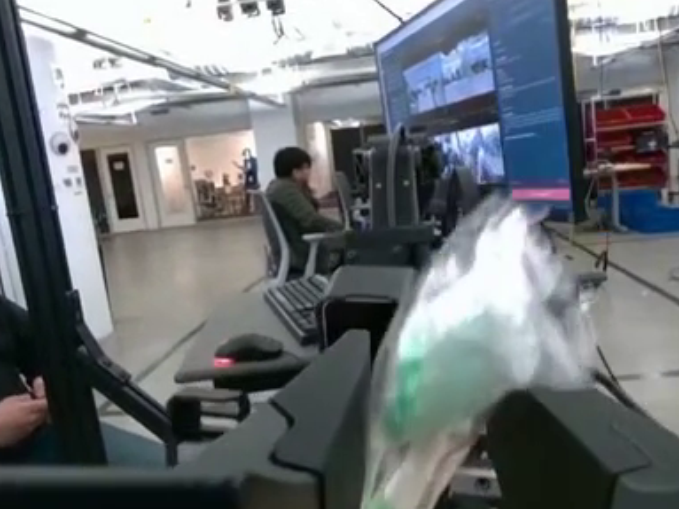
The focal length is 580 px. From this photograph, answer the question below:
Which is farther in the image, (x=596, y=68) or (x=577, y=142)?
(x=596, y=68)

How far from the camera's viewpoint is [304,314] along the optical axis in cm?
115.8

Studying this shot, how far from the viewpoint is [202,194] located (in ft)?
17.864

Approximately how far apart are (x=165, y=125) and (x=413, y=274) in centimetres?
547.6

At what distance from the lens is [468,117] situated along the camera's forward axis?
1052mm

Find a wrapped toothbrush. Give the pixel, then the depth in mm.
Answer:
[460,352], 89 mm

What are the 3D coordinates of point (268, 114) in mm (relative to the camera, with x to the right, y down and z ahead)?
(-638, -1277, 5279)

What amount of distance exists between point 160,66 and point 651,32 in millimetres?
4358

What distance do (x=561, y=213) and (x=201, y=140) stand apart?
4884 mm

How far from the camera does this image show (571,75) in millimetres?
799

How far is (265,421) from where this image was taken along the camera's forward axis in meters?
0.070

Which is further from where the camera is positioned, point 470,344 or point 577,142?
point 577,142

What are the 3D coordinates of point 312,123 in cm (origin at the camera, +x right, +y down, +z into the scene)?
(-23.3, -119.0, 523.3)

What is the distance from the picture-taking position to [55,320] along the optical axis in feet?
1.914

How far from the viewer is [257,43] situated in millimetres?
5114

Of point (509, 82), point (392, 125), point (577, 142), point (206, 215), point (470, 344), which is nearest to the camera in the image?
point (470, 344)

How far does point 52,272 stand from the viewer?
578 mm

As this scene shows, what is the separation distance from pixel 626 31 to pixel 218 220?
4087 mm
